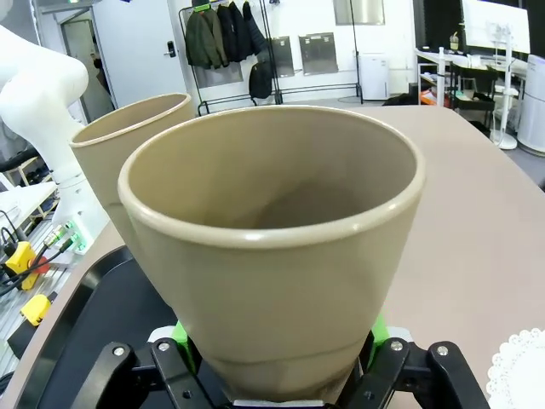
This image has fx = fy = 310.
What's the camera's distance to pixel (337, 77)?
352.4 cm

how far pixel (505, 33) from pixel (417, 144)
250.9 cm

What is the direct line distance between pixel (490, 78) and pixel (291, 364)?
270.6 cm

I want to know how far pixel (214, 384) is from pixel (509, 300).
23.6 cm

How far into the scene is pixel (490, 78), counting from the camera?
184.6 cm

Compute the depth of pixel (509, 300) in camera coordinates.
19.3 cm

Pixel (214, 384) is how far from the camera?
18.5 cm

